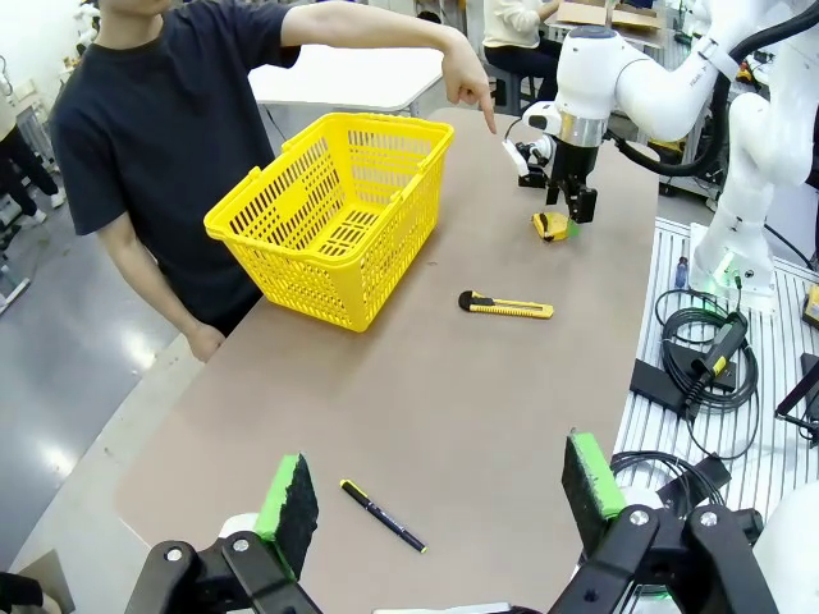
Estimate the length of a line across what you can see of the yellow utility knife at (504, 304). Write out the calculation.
Actual size ≈ 14.7 cm
Edges: (458, 299), (553, 311)
Size in the image = √((553 − 458)² + (311 − 299)²) = 96 px
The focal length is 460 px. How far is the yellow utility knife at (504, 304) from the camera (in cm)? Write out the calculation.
Depth = focal length × actual size ÷ size in the image = 460 × 14.7 ÷ 96 = 70.4 cm
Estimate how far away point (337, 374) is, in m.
0.650
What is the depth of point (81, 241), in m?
2.554
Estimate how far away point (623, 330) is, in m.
0.650
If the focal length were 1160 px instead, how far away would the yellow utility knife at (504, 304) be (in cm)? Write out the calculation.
Depth = focal length × actual size ÷ size in the image = 1160 × 14.7 ÷ 96 = 177.6 cm
